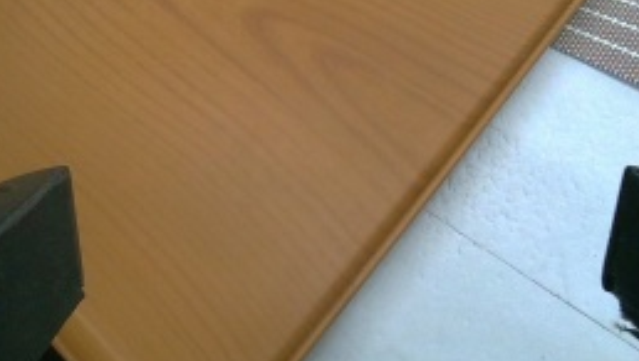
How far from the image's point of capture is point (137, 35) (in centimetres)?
23.3

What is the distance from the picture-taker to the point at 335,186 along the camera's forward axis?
0.638ft

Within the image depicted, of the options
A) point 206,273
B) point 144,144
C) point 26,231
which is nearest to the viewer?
point 26,231

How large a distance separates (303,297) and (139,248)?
0.199 ft

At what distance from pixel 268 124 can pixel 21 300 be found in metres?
0.142

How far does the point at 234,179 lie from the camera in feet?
0.651

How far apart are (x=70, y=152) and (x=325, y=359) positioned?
0.415 feet

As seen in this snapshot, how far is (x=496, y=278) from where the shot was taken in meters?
0.182

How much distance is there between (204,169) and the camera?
201 mm

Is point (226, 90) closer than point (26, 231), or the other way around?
point (26, 231)

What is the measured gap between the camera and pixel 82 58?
0.229 meters

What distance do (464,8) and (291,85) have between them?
3.18 inches

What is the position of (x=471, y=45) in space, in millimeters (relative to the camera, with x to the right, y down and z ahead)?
(61, -55, 218)

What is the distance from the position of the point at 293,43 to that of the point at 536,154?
10.5 centimetres

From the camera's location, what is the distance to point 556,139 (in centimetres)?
20.2

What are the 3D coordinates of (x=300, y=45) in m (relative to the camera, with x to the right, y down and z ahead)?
(-0.008, -0.057, 0.223)

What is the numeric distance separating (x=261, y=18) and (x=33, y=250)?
0.177 metres

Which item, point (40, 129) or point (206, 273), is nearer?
point (206, 273)

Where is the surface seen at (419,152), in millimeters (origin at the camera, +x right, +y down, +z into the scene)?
(36, -11, 199)

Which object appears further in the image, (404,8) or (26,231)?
(404,8)

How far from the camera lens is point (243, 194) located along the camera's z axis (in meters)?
0.195

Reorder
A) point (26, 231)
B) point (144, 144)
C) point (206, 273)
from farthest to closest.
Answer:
point (144, 144)
point (206, 273)
point (26, 231)

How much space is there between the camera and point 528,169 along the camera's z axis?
198mm
